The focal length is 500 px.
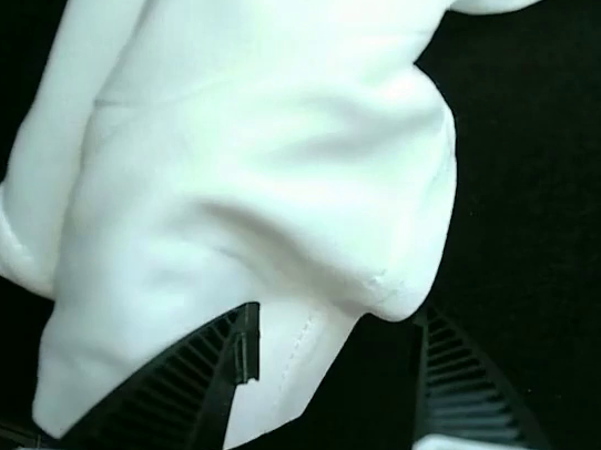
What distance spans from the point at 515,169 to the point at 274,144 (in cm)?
6.7

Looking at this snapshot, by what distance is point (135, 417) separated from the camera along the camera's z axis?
0.099 meters

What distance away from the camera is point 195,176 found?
12.5 cm

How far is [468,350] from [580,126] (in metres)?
0.068

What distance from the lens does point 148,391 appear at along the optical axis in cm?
10.5

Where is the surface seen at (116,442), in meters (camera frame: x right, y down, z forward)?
(-0.034, 0.040, 0.094)

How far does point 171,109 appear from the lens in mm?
125

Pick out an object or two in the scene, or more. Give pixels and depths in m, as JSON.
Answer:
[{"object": "white shirt", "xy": [265, 151], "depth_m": 0.127}]

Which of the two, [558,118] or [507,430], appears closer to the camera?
[507,430]

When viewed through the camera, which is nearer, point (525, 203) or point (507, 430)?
point (507, 430)

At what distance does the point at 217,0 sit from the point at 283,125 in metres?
0.032

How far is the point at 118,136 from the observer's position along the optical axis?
128 millimetres

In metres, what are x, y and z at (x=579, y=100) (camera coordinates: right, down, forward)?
(0.072, -0.032, 0.131)

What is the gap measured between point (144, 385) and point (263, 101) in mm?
70

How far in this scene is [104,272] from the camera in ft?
0.403

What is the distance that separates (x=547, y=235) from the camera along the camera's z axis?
0.148 m

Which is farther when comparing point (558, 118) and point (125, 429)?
point (558, 118)

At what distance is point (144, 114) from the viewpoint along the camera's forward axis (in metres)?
0.126
